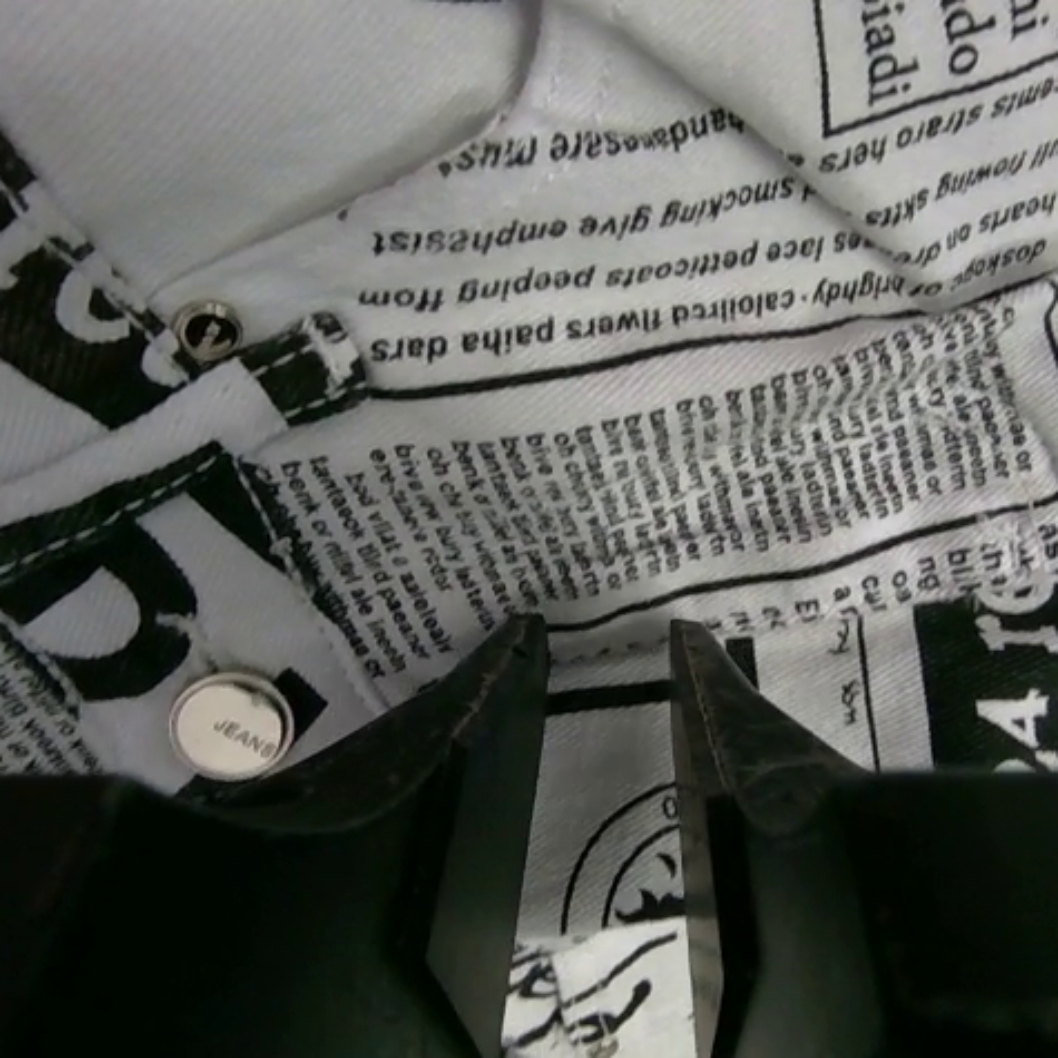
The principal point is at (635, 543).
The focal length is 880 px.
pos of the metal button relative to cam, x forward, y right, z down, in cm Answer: 13.9, -6.5, 2.8
